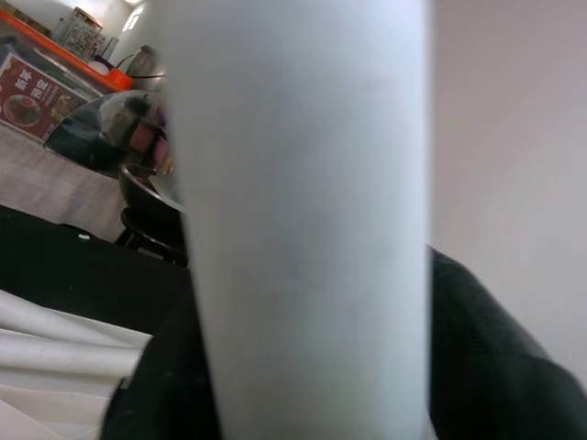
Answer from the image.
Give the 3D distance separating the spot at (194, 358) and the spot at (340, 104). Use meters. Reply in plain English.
The real-world distance between the spot at (194, 358) and the spot at (340, 104) is approximately 0.048 m.
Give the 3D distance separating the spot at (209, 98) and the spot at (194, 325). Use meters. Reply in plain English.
The real-world distance between the spot at (209, 98) and the spot at (194, 325) is approximately 0.040 m.
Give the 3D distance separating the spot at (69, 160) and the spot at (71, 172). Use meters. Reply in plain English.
The real-world distance between the spot at (69, 160) and the spot at (71, 172) is approximately 0.034 m.
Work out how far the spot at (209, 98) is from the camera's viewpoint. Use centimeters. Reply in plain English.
The spot at (209, 98) appears at a camera distance of 6.5 cm.
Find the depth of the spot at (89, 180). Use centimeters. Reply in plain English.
The camera is separated from the spot at (89, 180) by 111.6 cm.
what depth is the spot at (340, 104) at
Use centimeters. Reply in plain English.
The range from the camera to the spot at (340, 104) is 6.2 cm.
